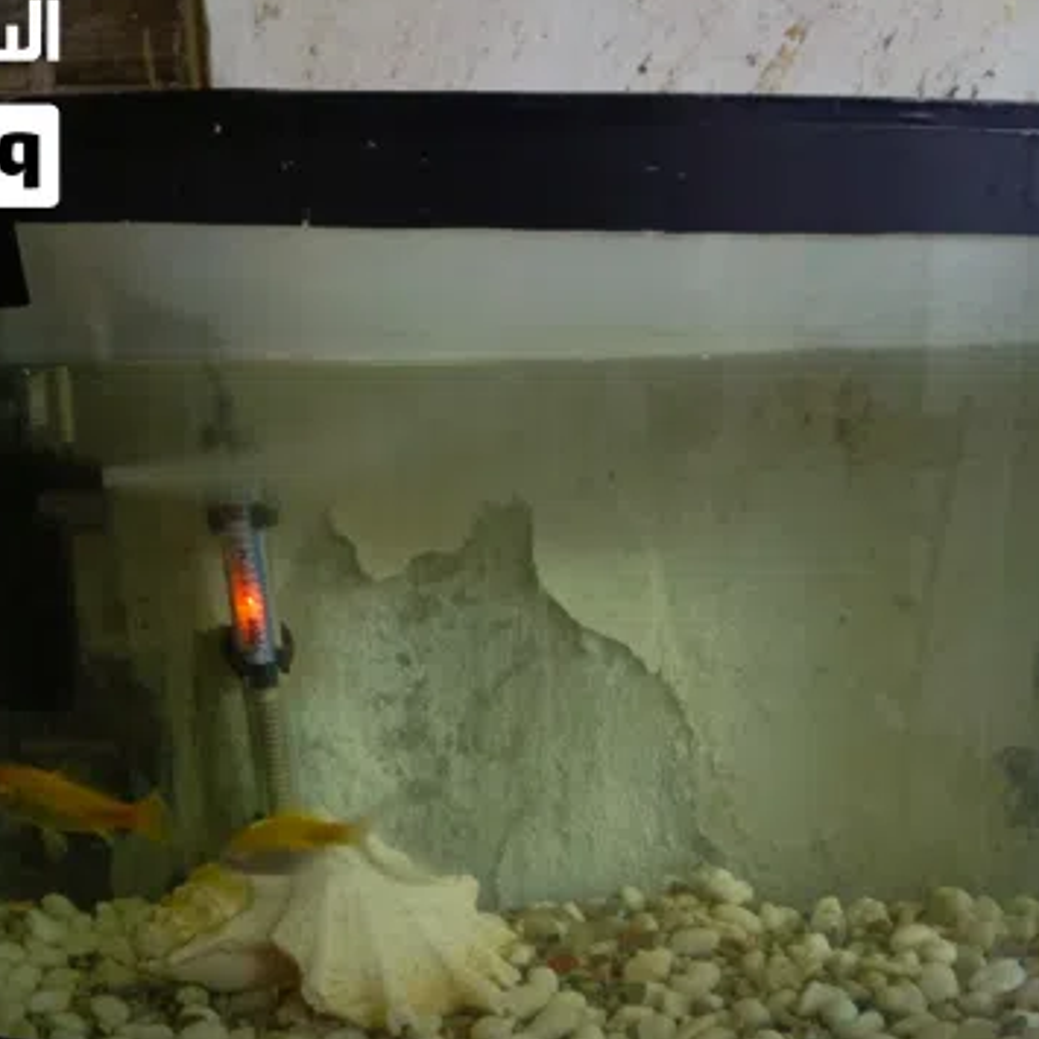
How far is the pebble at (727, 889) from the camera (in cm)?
73.1
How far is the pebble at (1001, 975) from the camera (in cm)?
67.9
